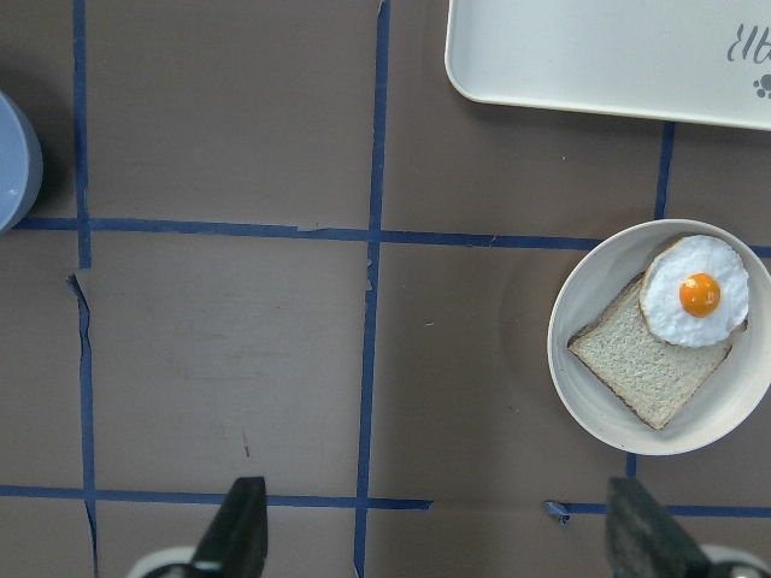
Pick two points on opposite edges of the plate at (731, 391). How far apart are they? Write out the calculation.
Physical span ~ 20.1 cm
Opposite edges: (658, 220), (658, 454)
Span in pixels = 454 - 220 = 234 px
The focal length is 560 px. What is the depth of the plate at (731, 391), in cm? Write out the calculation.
Distance = focal length * physical span / span in pixels = 560 * 20.1 / 234 = 48.1 cm
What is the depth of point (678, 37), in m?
0.46
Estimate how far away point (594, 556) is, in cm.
51.9
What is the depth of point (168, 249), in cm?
47.1
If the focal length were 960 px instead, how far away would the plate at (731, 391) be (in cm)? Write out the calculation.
Distance = focal length * physical span / span in pixels = 960 * 20.1 / 234 = 82.5 cm
